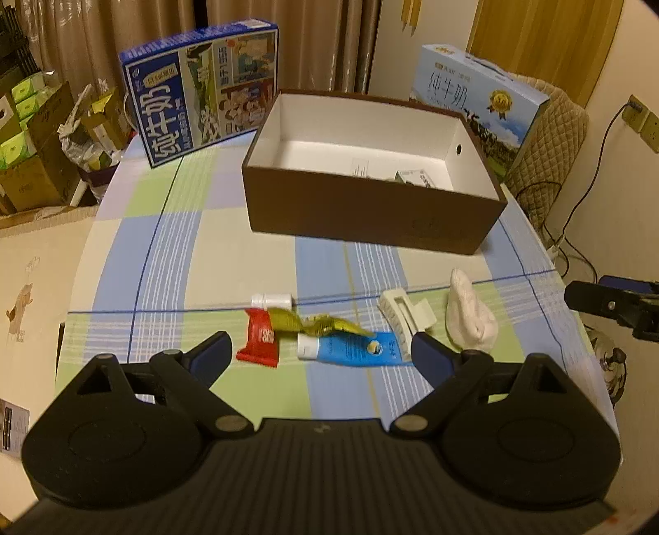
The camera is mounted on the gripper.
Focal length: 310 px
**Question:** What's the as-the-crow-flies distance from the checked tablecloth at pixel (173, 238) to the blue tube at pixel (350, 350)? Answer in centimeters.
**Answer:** 29.9 cm

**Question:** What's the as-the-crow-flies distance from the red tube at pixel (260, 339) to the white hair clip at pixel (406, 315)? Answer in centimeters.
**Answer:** 17.2 cm

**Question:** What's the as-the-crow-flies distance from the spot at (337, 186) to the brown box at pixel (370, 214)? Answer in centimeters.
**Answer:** 6.3 cm

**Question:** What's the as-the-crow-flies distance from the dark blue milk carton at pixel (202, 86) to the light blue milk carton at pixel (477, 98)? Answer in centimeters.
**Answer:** 51.9 cm

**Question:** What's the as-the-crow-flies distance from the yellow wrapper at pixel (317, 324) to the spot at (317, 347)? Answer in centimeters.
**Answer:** 3.0 cm

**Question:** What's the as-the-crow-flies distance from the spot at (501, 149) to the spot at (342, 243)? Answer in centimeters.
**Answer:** 39.2 cm

